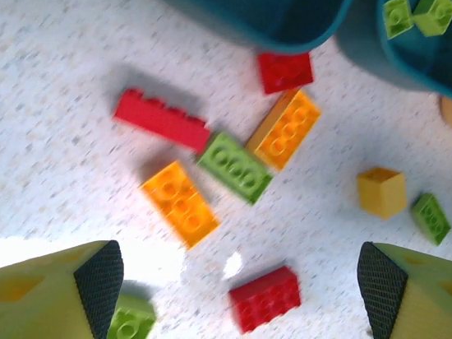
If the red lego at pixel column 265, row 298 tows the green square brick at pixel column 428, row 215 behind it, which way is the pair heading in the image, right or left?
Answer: left
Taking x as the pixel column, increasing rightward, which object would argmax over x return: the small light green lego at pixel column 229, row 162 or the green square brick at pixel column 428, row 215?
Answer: the green square brick
